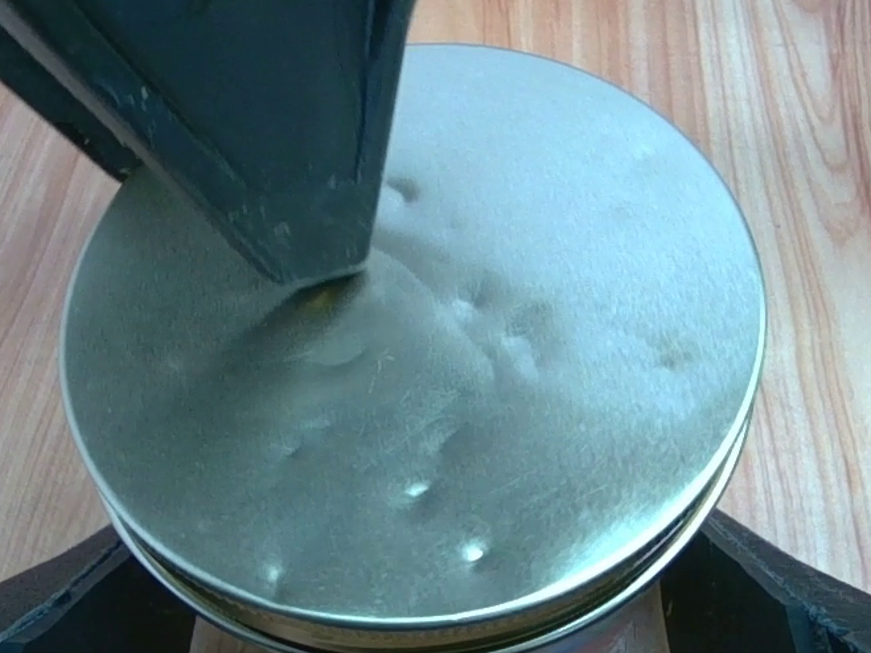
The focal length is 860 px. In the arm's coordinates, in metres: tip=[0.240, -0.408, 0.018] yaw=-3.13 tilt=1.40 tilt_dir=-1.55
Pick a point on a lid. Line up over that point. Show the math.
Lid: at (399, 448)
Going straight down, the gripper lands at: (433, 517)
Offset right in the image ≈ 0.001 m
Offset up in the image ≈ -0.017 m (measured in the arm's xy plane; from this camera angle, the point appears above the landing spot)
Image right, in the arm's axes = (cos(yaw), sin(yaw)) = (cos(-3.13), sin(-3.13)) = (-1.000, -0.012)
Image up, in the arm's axes = (-sin(yaw), cos(yaw)) = (0.012, -1.000)
Move = offset right × image right + offset up × image up = 0.001 × (-1.000, -0.012) + (-0.017) × (0.012, -1.000) = (-0.001, 0.017) m
New position = tip + move = (0.240, -0.408) + (-0.001, 0.017) = (0.239, -0.391) m
Distance to move = √((-0.001)² + 0.017²) = 0.017 m
Lined up before the move (within 0.02 m)? 0.017 < 0.02, so yes
